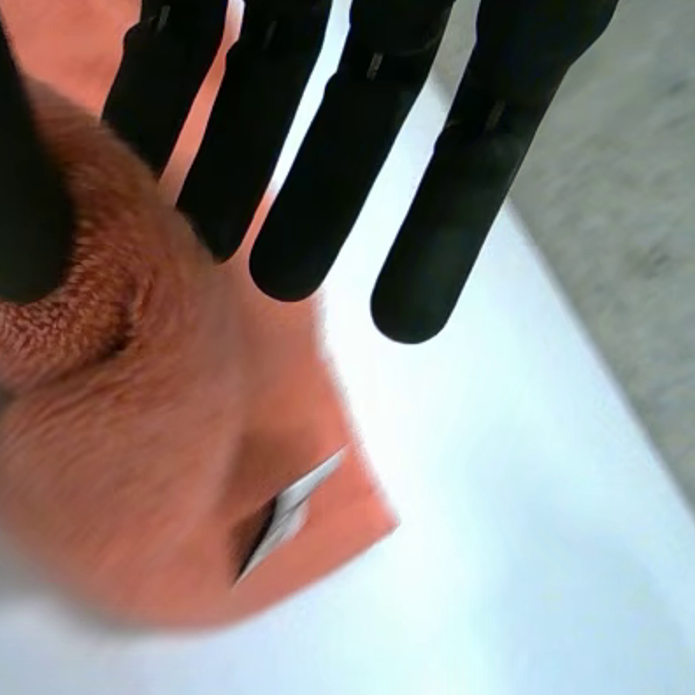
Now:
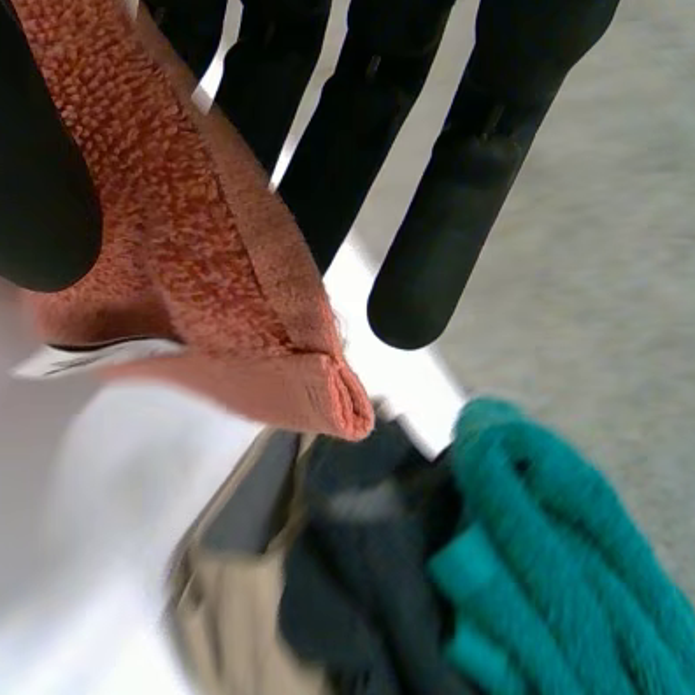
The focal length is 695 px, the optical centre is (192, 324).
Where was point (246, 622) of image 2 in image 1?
out of view
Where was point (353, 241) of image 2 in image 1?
[662, 469]
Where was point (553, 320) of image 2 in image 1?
out of view
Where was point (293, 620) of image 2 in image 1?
out of view
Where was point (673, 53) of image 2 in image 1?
out of view
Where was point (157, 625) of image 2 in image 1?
out of view
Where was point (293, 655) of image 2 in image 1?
out of view
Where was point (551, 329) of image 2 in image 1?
out of view
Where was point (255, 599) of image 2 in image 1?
out of view
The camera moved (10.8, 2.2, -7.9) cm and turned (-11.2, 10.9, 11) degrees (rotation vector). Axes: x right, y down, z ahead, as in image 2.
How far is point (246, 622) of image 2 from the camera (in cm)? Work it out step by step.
Match in image 1: out of view, so can't triangulate
Depth by eye ≈ 28.8 cm
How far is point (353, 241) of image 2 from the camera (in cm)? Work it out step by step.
Match in image 1: (662, 469)
Lens distortion: too large to triangulate
Depth by eye ≈ 69.2 cm
